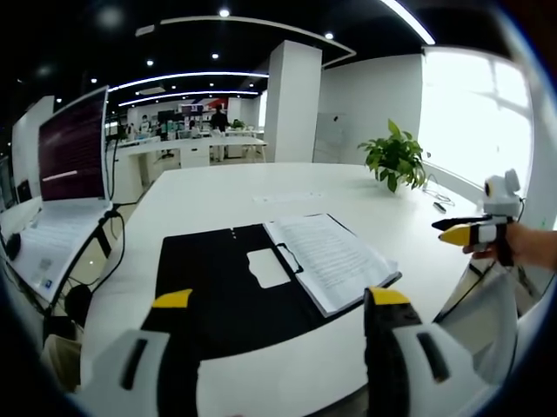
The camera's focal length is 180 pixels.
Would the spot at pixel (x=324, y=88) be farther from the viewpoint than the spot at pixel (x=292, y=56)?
yes
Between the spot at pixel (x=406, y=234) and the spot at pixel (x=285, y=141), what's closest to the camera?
the spot at pixel (x=406, y=234)
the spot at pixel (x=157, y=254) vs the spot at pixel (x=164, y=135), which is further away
the spot at pixel (x=164, y=135)
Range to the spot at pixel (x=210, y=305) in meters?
about 0.26 m
